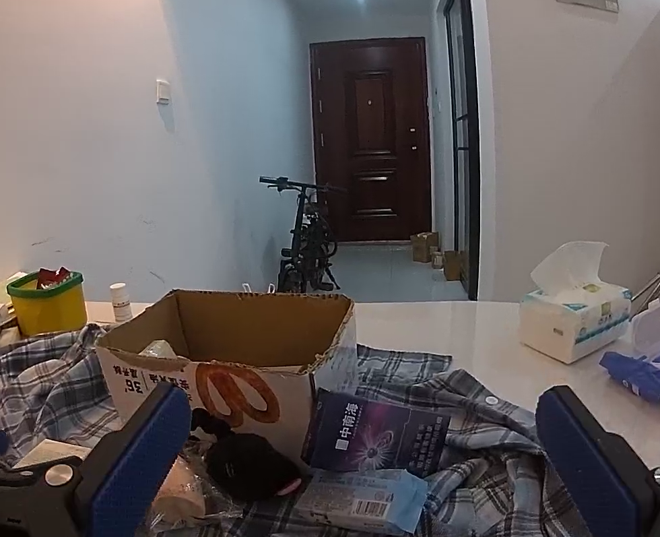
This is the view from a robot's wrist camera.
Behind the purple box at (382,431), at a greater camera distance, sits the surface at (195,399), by 0.04 m.
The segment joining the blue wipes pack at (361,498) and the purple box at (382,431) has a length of 0.05 m.
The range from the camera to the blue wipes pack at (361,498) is 0.22 m.
